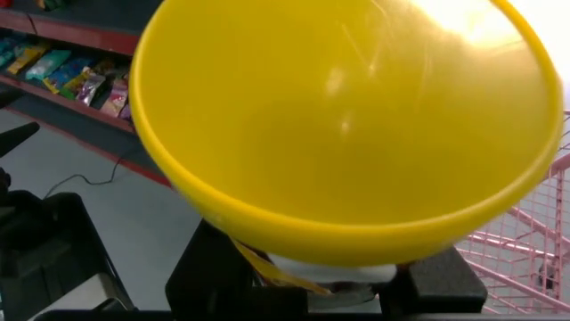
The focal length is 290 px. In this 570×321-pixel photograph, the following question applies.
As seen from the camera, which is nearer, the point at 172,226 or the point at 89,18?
the point at 89,18

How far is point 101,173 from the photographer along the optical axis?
5.215ft

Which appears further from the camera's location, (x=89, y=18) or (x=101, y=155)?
(x=101, y=155)

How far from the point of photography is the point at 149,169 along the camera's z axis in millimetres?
1432

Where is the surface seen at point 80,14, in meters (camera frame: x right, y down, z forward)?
(-0.480, -0.347, 0.693)

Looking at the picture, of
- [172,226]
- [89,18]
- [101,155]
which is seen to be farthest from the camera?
[101,155]

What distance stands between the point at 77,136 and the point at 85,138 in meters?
0.070

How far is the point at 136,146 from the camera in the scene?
1522mm

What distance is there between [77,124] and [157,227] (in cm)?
91.1

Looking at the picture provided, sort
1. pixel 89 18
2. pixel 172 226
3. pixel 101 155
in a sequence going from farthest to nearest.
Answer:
pixel 101 155 > pixel 172 226 > pixel 89 18

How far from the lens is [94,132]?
1.665 meters

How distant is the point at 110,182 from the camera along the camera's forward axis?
1.547 meters

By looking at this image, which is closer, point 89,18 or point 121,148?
point 89,18

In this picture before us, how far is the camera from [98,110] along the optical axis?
1.147 metres

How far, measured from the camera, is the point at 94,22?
0.651 metres

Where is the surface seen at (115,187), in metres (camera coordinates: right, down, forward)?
(-0.873, 0.143, 1.524)

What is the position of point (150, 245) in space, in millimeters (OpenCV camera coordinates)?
(-601, 387, 1325)

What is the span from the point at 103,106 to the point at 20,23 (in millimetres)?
394

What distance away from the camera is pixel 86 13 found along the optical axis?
0.690 metres

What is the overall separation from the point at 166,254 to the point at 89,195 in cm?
61.0

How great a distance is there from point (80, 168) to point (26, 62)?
1.896ft

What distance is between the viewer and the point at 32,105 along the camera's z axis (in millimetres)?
1932

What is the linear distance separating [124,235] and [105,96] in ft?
2.129
